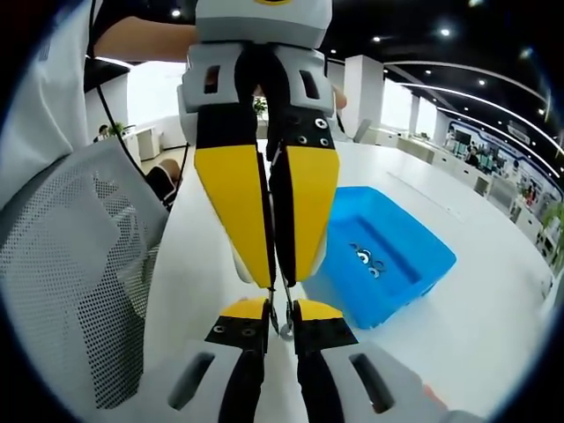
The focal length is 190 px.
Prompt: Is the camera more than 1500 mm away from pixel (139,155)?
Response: yep

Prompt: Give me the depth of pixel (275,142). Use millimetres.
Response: 73 mm

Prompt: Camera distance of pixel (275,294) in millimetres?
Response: 160 mm

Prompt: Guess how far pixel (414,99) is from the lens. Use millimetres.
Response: 3854 mm

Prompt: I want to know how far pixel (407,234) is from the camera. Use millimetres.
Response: 193 mm

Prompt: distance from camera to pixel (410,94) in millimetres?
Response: 3783 mm

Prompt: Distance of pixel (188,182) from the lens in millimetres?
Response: 364 mm

